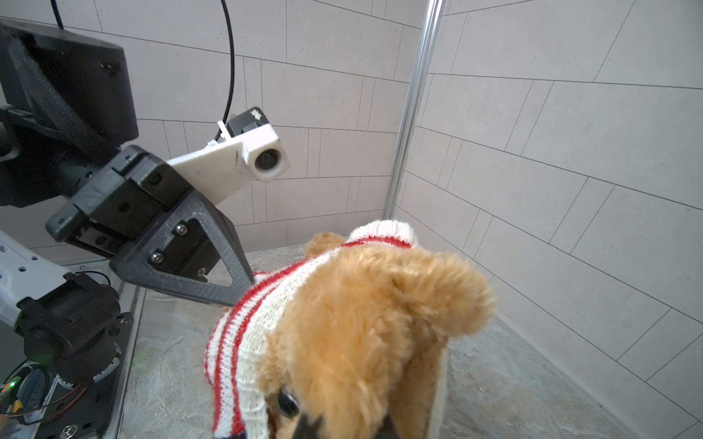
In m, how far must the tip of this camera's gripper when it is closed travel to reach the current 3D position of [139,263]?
0.133

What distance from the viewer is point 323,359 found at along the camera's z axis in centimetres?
6.8

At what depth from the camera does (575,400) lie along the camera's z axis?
442 millimetres

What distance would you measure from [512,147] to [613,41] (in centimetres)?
18.8

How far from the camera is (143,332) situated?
1.480ft

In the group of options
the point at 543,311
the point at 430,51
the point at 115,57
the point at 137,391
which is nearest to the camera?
the point at 115,57

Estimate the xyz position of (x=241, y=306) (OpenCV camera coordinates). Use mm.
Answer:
(-41, 28, 105)

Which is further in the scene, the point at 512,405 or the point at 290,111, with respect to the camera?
the point at 290,111

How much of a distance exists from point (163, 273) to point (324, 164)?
25.18 inches

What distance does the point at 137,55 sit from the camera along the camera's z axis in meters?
0.477

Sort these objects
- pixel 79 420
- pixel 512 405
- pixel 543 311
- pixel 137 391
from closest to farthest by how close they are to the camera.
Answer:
pixel 79 420, pixel 137 391, pixel 512 405, pixel 543 311

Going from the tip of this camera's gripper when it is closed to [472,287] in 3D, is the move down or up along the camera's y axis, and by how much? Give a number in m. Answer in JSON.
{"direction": "up", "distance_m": 0.035}

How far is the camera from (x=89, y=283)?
0.331m

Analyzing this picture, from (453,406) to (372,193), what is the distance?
0.617 meters

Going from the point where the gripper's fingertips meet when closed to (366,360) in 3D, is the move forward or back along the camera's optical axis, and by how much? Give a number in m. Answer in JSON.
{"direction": "back", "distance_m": 0.027}

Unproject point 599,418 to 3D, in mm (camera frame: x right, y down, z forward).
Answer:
(447, 289, 420)

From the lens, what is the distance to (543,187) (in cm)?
49.8

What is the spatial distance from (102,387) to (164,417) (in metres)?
0.106

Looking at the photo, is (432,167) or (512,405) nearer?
(512,405)

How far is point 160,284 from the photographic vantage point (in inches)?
5.71

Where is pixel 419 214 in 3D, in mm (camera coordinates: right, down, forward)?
(263, -65, 804)

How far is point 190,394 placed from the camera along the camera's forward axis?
1.236 ft

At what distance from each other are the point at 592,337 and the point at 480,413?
0.264 meters

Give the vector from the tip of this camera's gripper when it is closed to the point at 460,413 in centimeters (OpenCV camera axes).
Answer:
(19.9, 21.7, 30.4)

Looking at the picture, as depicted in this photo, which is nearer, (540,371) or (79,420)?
(79,420)

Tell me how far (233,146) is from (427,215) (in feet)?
2.268

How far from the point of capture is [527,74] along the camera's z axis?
1.641ft
